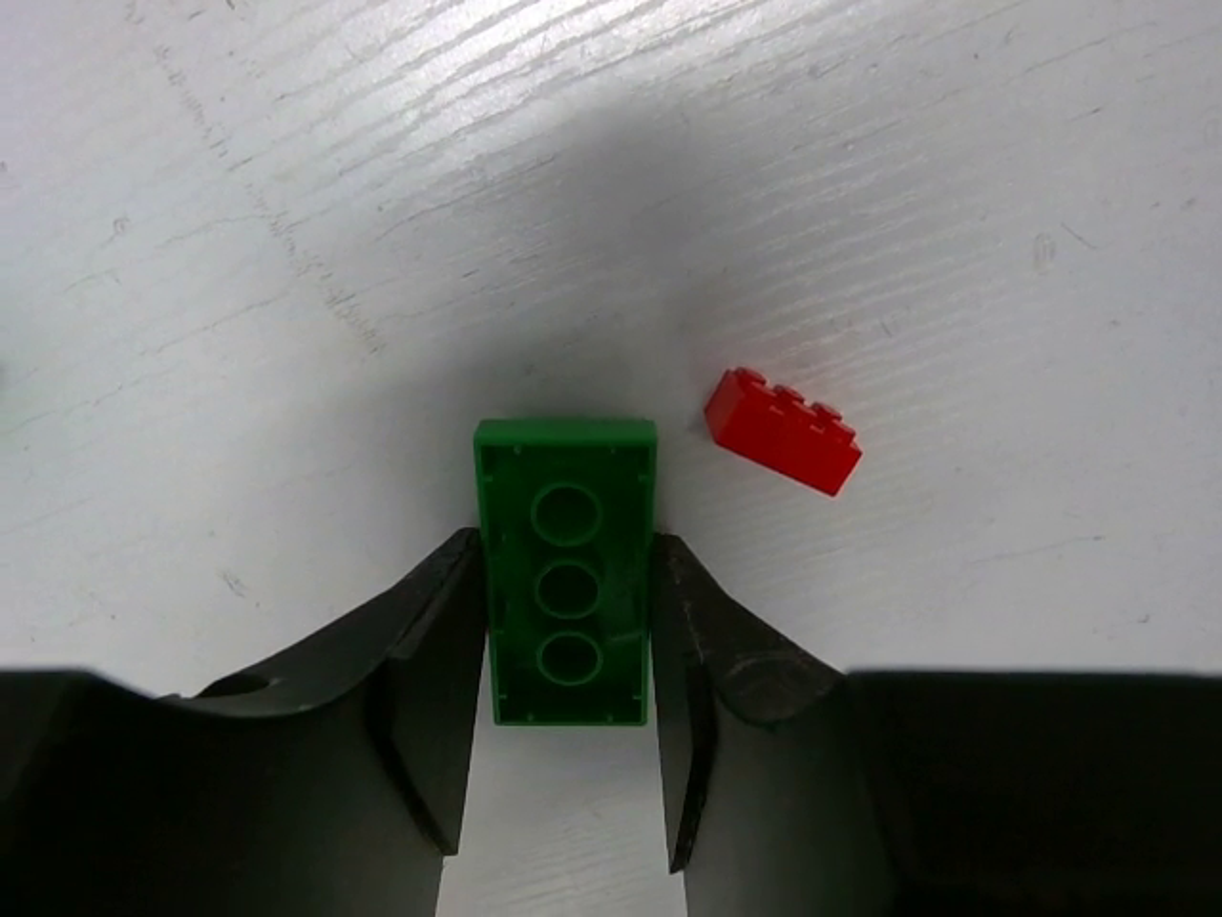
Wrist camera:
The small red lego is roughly 0.5 in across.
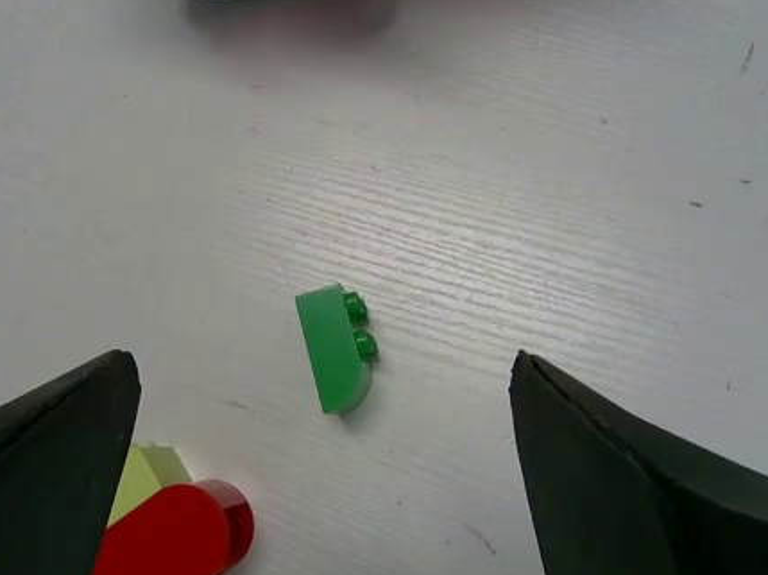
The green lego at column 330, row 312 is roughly 1.0 in across.
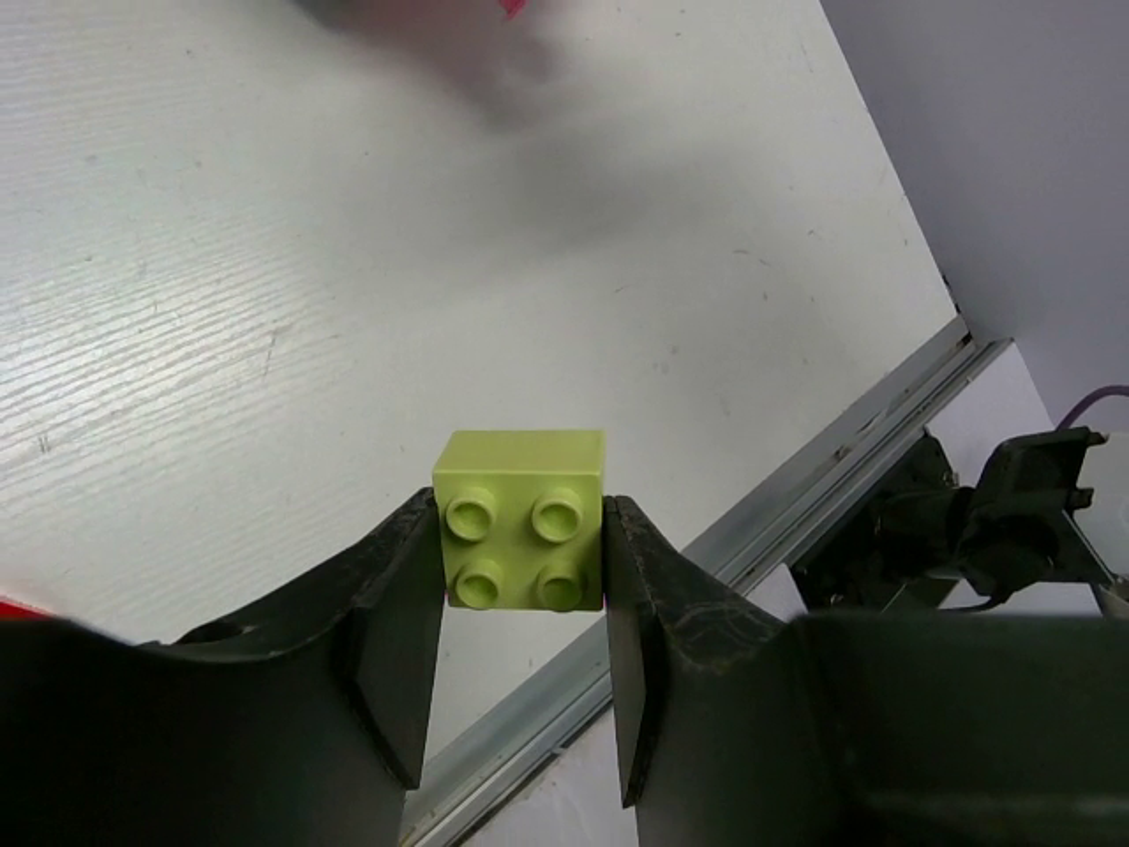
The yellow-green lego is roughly 1.2 in across.
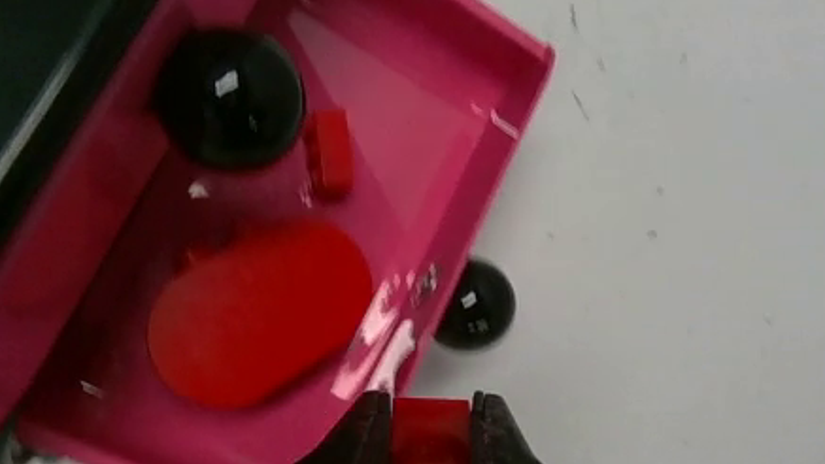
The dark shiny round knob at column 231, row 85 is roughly 1.1 in across.
